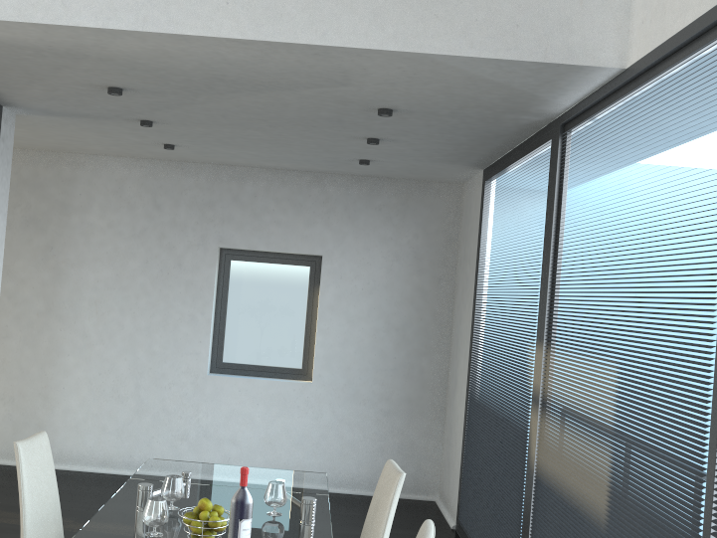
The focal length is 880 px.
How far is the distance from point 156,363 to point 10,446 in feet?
4.70

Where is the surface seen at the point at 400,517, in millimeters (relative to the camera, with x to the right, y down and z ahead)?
(319, 1918, 6827)

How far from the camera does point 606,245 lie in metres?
3.87

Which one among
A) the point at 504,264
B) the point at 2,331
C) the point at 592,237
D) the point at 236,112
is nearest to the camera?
the point at 592,237

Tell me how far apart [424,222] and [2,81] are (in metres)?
3.84

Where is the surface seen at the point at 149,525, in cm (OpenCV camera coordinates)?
(-76, 94, 317)

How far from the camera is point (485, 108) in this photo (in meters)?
4.65

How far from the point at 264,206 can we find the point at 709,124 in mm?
4999

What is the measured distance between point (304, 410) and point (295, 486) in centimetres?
327

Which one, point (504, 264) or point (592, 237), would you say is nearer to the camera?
point (592, 237)

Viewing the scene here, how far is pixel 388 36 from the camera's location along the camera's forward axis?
3671 millimetres

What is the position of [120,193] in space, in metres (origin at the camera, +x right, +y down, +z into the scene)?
(-2.04, -0.65, 7.45)

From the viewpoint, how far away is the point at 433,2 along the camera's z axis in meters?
3.69

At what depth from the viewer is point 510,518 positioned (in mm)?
5005

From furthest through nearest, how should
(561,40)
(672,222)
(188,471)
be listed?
1. (188,471)
2. (561,40)
3. (672,222)

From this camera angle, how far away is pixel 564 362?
4.24m

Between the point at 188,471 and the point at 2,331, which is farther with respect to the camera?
the point at 2,331

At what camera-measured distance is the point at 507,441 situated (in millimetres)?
5205

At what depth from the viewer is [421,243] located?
7.58m

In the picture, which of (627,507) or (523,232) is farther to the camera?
(523,232)

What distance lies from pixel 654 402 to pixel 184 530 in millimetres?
1722

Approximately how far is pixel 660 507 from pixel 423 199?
15.8ft

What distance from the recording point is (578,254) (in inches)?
168
